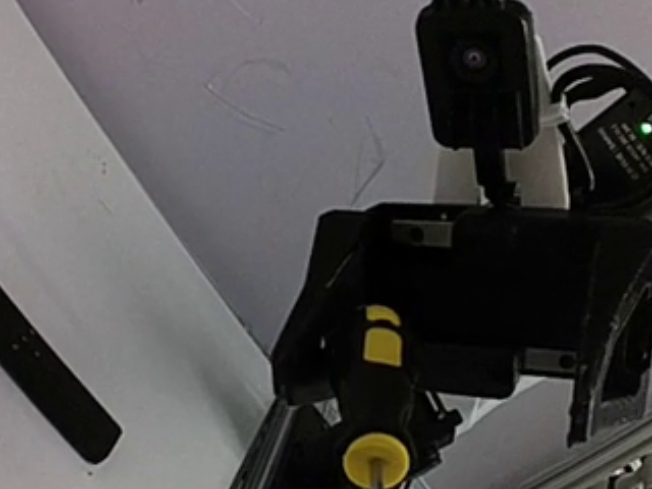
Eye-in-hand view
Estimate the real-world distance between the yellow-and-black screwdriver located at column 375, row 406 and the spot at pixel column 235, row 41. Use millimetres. 617 mm.
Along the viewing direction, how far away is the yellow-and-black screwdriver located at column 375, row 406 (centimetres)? 15.4 cm.
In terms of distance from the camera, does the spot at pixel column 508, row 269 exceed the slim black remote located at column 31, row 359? No.
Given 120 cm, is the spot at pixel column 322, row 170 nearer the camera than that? Yes.
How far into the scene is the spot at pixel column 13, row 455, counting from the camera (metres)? 0.362 m.
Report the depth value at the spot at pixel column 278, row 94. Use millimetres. 716 mm.
